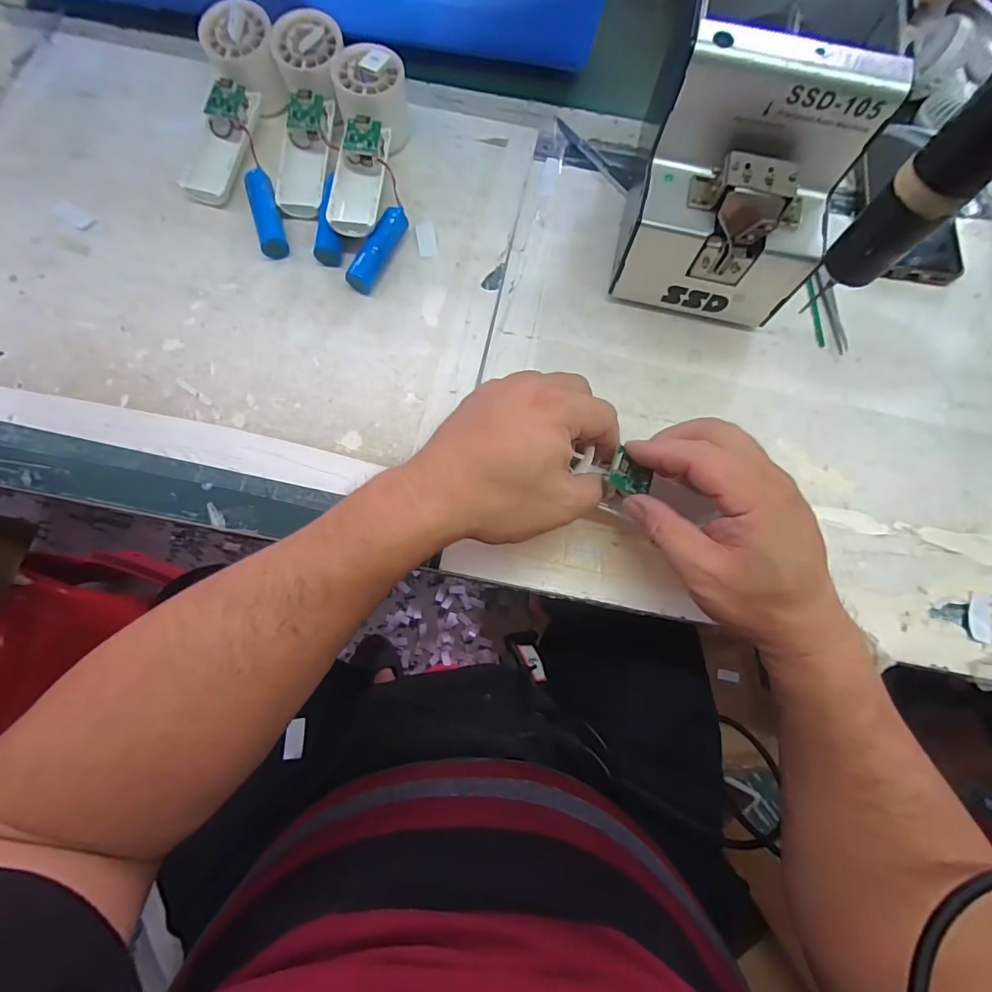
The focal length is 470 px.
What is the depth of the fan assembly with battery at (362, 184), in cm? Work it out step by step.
Opposite edges: (368, 43), (367, 295)
Physical span ≈ 20.2 cm
Span in pixels = √((368 - 367)² + (295 - 43)²) = 252 px
Depth = focal length × physical span / span in pixels = 470 × 20.2 / 252 = 37.7 cm
